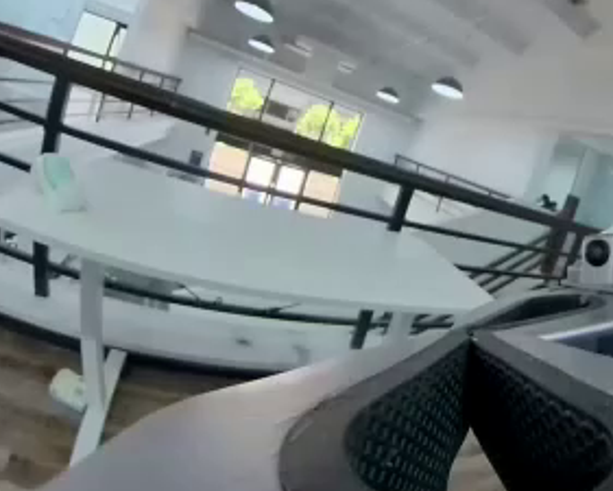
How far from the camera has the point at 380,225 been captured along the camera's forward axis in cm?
153.7

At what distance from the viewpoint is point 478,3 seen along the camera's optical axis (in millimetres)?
3466

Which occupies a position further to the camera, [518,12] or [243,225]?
[518,12]

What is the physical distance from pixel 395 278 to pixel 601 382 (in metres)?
0.997

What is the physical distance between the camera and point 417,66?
5.946m

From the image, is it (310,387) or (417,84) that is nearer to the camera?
(310,387)

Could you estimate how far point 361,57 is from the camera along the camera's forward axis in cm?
635.7

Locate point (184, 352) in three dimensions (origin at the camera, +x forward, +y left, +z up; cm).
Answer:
(157.4, 55.0, -46.8)

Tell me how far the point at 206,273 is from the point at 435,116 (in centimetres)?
659.8

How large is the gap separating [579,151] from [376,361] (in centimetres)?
637.3

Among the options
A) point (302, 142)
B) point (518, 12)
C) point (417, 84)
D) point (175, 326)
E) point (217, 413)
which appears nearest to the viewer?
point (217, 413)

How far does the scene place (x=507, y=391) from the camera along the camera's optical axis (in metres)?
0.079

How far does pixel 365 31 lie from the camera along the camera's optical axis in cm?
555.4

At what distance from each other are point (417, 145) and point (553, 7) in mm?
3929

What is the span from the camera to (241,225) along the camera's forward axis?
104.7 cm

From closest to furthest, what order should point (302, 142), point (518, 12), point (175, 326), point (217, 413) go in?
point (217, 413) → point (302, 142) → point (175, 326) → point (518, 12)

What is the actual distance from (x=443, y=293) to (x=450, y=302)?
0.056 meters

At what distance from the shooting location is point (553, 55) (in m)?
3.501

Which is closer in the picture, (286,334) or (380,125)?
(286,334)

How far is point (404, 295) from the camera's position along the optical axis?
92.9 cm

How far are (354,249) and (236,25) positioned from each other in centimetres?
694.1

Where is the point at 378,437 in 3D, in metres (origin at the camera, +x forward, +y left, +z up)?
(0.075, -0.013, -0.045)

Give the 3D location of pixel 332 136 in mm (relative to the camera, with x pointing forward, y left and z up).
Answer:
(7008, -464, 2312)
